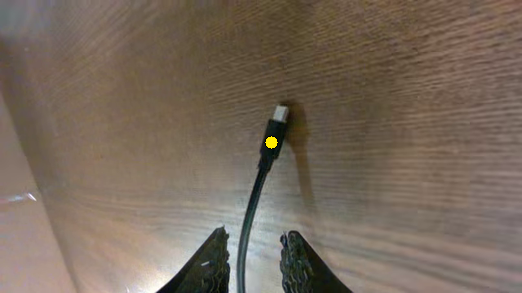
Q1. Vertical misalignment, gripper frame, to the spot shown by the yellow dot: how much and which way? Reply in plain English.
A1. Target offset 0.8 inches up.

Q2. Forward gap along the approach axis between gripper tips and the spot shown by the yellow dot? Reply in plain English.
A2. Around 1.7 inches forward.

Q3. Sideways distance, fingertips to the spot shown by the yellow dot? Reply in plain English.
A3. Best guess: 0.2 inches to the right.

